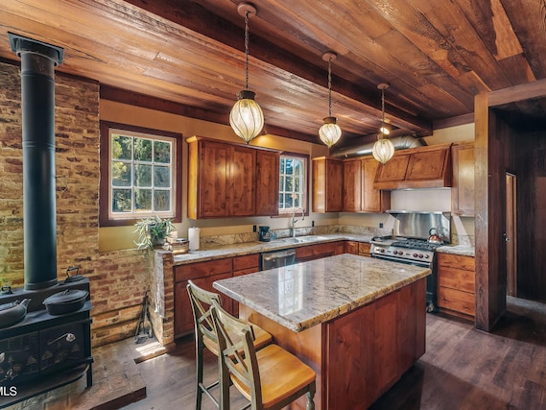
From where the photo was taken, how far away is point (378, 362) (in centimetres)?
198

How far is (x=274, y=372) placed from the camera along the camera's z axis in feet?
5.00

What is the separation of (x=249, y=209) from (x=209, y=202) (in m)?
0.61

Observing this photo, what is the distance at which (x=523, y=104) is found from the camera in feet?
9.76

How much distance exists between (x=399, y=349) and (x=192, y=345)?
2064mm

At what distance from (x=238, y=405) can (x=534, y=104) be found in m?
4.25

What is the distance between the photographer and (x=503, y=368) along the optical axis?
95.2 inches

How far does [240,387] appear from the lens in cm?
151

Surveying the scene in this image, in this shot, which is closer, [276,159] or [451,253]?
[451,253]

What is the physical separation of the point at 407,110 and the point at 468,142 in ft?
3.08

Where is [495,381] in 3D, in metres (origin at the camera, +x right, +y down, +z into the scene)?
(1.87, 1.48, 2.24)

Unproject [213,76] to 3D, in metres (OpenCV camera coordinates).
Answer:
(-0.59, -1.28, 2.75)

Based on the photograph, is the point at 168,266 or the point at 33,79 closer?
the point at 33,79

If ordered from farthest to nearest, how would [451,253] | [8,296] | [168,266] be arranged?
[451,253]
[168,266]
[8,296]

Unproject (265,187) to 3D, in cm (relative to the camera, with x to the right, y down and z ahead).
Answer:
(-11, -26, 417)

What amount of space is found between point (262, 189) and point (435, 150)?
8.72 ft

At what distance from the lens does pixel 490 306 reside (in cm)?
313

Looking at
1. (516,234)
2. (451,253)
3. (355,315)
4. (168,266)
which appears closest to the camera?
(355,315)

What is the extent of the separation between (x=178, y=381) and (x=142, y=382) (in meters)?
0.29

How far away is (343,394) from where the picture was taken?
1.68 meters

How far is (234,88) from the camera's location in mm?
3086

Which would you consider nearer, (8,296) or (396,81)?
(8,296)

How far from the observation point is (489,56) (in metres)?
2.34
